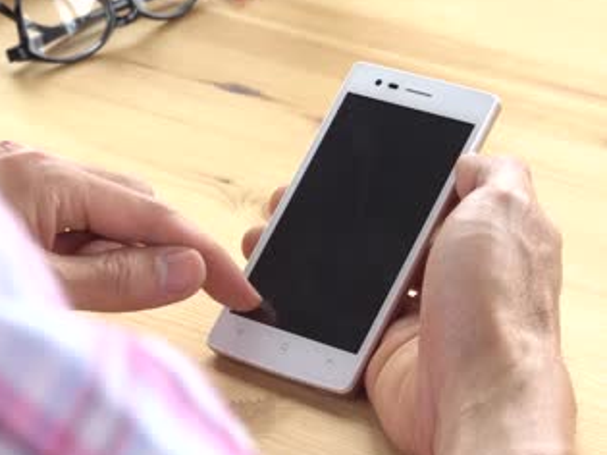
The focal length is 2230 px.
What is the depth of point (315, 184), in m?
0.913
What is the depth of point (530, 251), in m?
0.854
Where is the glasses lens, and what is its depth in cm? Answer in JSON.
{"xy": [62, 12], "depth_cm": 108.2}
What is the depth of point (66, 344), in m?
0.487
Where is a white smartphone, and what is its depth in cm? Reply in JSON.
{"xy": [355, 226], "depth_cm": 89.2}
